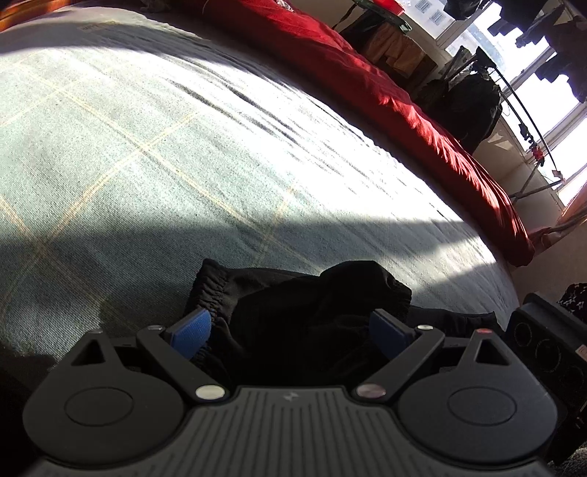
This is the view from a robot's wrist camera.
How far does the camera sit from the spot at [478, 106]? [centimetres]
approximately 124.2 cm

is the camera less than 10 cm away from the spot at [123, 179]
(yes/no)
no

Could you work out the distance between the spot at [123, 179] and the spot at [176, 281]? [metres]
approximately 0.107 m

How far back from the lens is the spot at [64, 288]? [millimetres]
approximately 139 mm

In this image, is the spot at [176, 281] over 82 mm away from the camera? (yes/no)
yes

